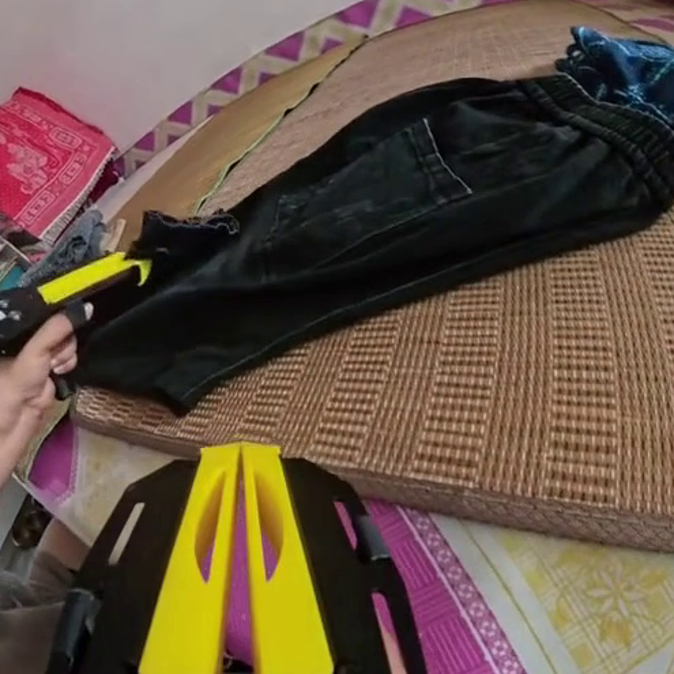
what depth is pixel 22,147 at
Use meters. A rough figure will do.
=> roughly 2.80 m
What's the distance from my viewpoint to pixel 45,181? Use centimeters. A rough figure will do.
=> roughly 297 cm
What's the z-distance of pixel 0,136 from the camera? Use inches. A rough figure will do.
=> roughly 104 in
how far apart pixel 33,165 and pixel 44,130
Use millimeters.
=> roughly 429 mm
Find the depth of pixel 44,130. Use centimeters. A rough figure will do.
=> roughly 295 cm
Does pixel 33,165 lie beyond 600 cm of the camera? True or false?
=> false
